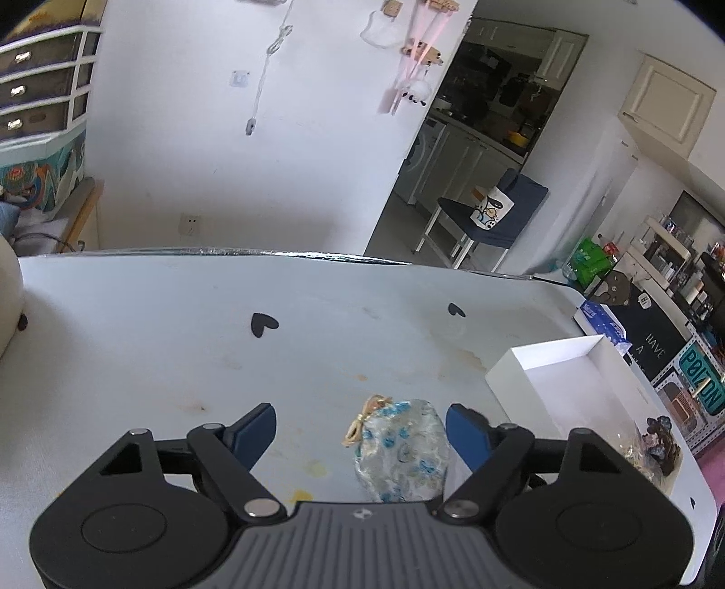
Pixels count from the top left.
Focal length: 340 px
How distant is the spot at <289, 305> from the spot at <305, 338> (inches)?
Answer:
Close to 1.8 in.
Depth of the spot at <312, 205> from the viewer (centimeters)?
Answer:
Its depth is about 123.1 cm.
